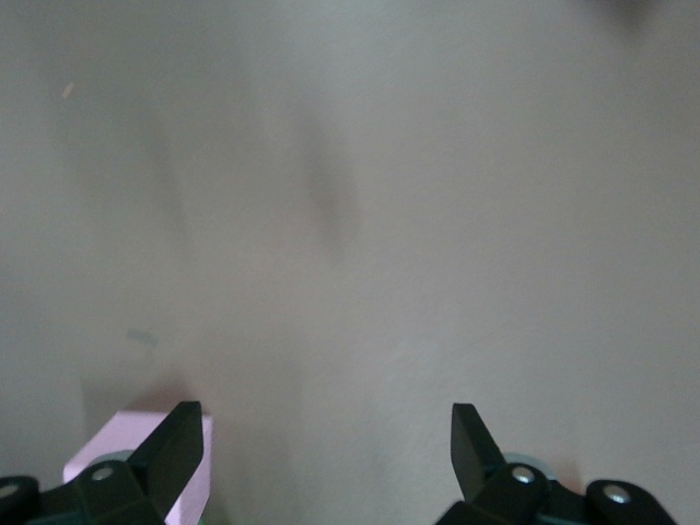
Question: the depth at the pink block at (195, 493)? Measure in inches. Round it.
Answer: 10

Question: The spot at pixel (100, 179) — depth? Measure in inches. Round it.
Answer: 10

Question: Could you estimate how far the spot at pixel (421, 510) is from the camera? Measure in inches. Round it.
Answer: 12

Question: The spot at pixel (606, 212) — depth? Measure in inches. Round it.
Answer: 11

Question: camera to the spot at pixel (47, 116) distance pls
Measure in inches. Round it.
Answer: 10

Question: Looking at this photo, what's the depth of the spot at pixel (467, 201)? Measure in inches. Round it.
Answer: 11

